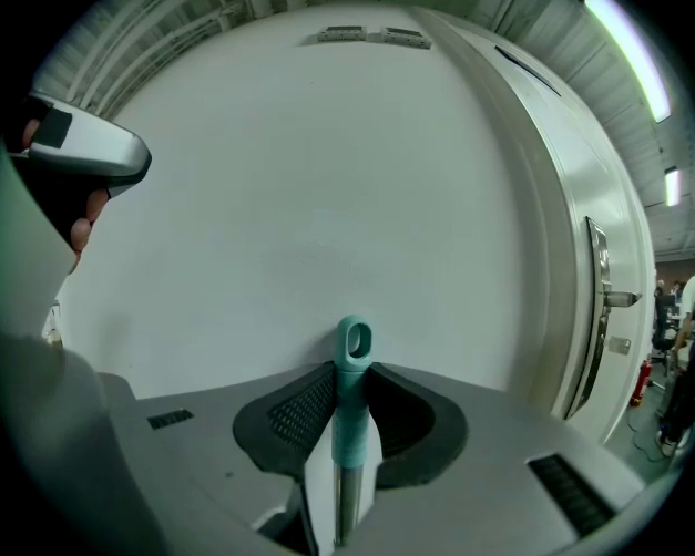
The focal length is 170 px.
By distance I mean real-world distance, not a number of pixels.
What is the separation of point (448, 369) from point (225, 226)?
214 mm

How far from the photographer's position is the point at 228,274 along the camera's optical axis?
4.62 inches

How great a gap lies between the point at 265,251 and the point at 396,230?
97 millimetres

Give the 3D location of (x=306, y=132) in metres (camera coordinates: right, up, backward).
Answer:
(-0.037, 0.131, -0.120)

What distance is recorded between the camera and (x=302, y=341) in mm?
113

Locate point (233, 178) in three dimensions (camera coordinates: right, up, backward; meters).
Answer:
(-0.102, 0.089, -0.121)

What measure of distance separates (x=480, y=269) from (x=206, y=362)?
246 mm

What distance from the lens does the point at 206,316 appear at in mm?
117

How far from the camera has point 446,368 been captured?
110 millimetres

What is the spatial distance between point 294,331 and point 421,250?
4.25 inches

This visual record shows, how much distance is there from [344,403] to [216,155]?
24.9 cm

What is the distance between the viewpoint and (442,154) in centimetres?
11.6

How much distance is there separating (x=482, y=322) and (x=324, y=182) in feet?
0.55

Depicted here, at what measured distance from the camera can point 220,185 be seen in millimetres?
121

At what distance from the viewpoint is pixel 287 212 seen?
0.385 feet

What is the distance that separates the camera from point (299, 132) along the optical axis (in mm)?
120

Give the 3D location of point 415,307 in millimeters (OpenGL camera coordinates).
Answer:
(48, -21, -112)

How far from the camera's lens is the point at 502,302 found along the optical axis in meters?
0.11
